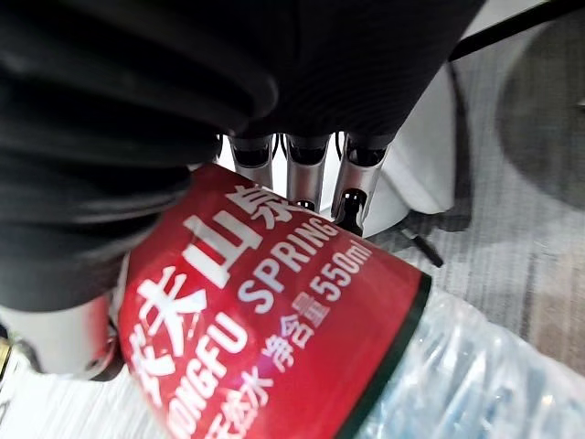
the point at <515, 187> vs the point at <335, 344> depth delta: 45.4 centimetres.
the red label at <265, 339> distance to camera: 6.3 centimetres.
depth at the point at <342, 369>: 6.0 centimetres.
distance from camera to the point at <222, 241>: 7.6 centimetres.
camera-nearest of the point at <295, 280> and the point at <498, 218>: The point at <295, 280>.
